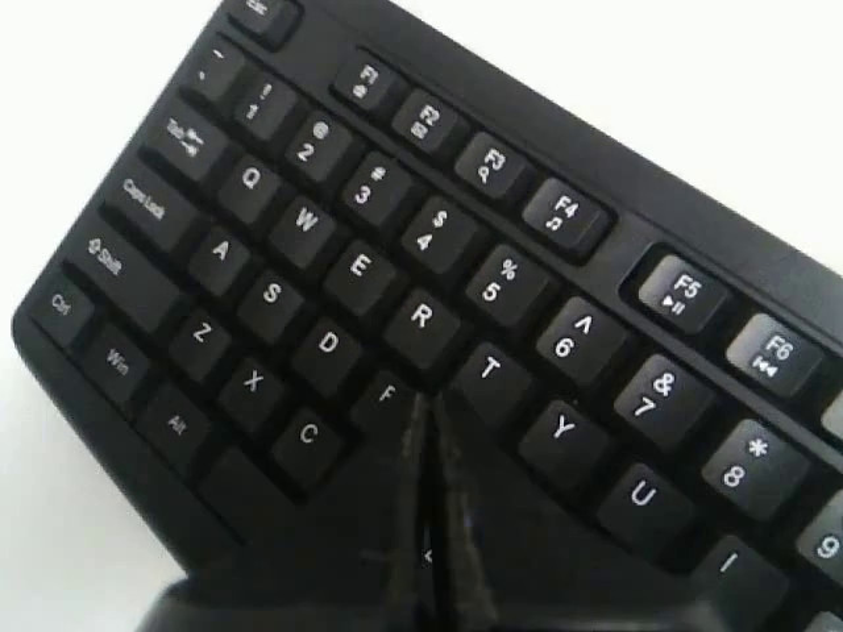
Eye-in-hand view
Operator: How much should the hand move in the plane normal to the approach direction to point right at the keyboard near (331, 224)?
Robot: Left: 0.022 metres, up: 0.034 metres
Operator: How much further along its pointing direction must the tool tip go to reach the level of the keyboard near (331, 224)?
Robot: 0.050 metres
